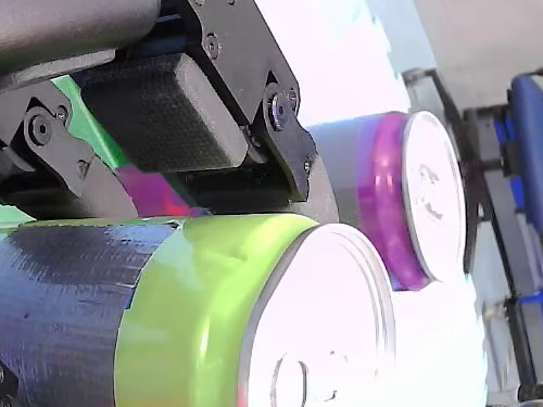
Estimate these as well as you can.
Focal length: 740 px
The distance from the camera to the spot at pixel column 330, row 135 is 8.8 inches.
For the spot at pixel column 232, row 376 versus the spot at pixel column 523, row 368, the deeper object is the spot at pixel column 523, row 368.
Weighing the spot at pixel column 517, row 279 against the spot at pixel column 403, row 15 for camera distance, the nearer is the spot at pixel column 403, row 15.
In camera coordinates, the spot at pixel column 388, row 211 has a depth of 8.0 inches.
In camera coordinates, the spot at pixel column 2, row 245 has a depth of 5.7 inches.
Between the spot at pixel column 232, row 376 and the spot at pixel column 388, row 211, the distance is 4.0 inches.
